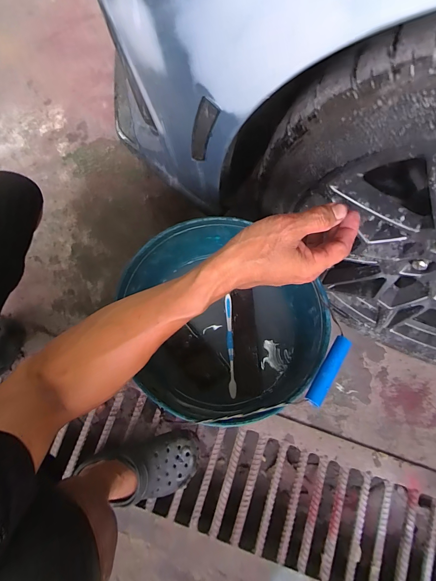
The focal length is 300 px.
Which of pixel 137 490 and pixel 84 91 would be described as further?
pixel 84 91

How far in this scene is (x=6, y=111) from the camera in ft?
3.093

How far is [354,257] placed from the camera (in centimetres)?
53.4

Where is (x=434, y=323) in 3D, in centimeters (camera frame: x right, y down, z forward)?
(45.4, 6.9, 63.7)

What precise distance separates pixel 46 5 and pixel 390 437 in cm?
170.6

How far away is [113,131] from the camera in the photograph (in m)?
0.914

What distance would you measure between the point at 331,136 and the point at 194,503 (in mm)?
732

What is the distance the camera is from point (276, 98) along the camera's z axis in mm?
601

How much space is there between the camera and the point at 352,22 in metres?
0.210

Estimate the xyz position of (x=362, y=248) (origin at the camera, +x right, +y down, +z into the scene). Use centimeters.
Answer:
(22.5, -6.7, 46.9)

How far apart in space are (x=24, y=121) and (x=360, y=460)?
4.328ft

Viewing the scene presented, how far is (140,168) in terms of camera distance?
0.877m

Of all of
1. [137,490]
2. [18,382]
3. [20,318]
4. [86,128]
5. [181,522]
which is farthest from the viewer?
[86,128]

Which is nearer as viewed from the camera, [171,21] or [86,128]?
[171,21]

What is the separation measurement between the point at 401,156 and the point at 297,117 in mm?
122

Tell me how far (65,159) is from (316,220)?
87.0cm

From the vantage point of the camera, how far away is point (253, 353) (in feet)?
1.764

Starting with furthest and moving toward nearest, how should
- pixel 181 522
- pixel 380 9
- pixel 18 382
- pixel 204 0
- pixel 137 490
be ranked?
1. pixel 181 522
2. pixel 137 490
3. pixel 18 382
4. pixel 204 0
5. pixel 380 9

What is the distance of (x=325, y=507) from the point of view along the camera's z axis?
77.4 centimetres

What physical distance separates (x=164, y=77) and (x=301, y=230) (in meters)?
0.278

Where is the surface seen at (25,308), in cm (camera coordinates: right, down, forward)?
(-48.5, 4.4, 76.2)

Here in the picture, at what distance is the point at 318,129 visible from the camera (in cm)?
33.4
